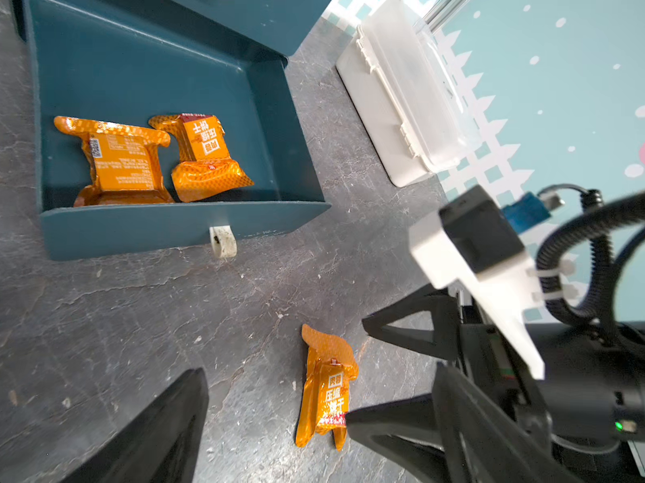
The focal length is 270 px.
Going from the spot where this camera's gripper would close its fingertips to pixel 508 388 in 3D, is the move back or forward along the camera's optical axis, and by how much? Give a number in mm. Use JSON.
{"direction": "forward", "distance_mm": 52}

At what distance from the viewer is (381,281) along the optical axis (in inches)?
14.13

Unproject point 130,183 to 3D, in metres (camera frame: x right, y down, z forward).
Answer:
(-0.132, -0.038, 0.180)

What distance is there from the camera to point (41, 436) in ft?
0.437

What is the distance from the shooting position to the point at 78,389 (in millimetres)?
147

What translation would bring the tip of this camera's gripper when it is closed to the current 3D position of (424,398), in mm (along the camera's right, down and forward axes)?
(62, 38, 66)

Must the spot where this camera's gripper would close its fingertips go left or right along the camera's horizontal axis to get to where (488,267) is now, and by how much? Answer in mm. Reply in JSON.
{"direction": "right", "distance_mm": 85}

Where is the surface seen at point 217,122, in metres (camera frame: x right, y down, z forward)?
(-0.097, -0.103, 0.245)

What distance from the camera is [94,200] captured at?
0.170 metres

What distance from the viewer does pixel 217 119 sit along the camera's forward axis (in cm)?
24.4

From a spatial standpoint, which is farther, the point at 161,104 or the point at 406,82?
the point at 406,82

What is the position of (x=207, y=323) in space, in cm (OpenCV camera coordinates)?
(-8.6, 5.7, 20.1)

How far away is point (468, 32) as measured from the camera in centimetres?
64.2

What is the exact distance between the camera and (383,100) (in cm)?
44.4

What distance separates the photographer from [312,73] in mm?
431

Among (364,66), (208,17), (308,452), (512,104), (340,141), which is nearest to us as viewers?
(208,17)

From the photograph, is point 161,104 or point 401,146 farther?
point 401,146

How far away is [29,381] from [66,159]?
4.99 inches

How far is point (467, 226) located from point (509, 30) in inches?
27.72

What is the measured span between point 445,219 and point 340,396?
0.168m

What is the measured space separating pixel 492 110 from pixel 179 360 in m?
0.748

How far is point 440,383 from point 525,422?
82 mm

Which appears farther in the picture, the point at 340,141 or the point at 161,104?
the point at 340,141

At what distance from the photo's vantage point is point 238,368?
205 millimetres

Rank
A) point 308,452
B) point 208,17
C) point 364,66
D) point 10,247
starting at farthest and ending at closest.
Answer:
point 364,66, point 308,452, point 208,17, point 10,247

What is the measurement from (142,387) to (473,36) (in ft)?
2.796

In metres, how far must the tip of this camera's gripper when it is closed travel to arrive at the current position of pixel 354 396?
0.197
